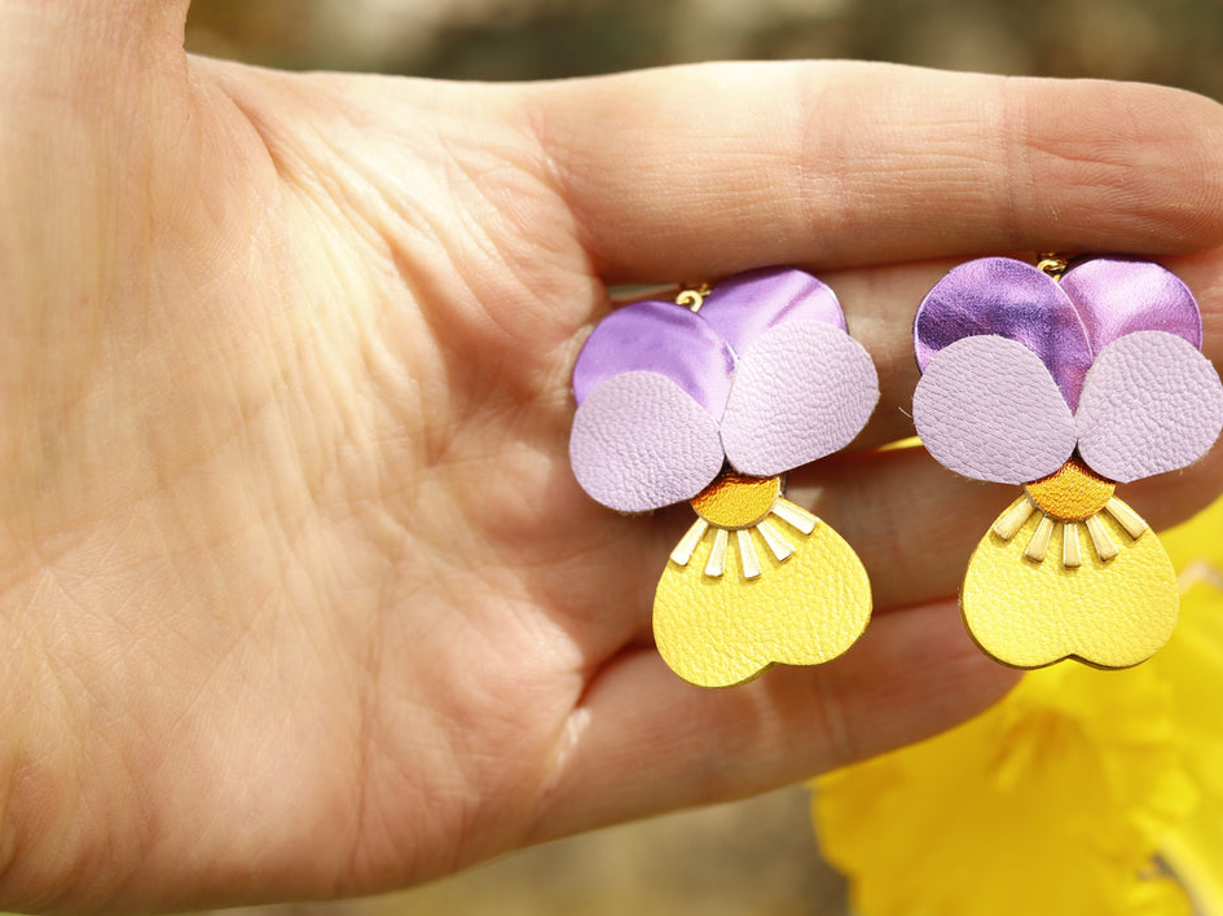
distance from the yellow daffodil at 1151,775 to the earring at 730,462? A rough figure will do.
Answer:
Looks like 54 mm.
For this image, determine the depth of point 199,512. A rough figure will do.
Answer:
It's 179 mm away.
what's the real distance point 199,512 to point 341,378
A rough figure will do.
Answer:
The distance is about 20 mm.
Estimate the camera's range to the earring at 730,462. A rough figure will do.
Answer:
Roughly 185 mm.
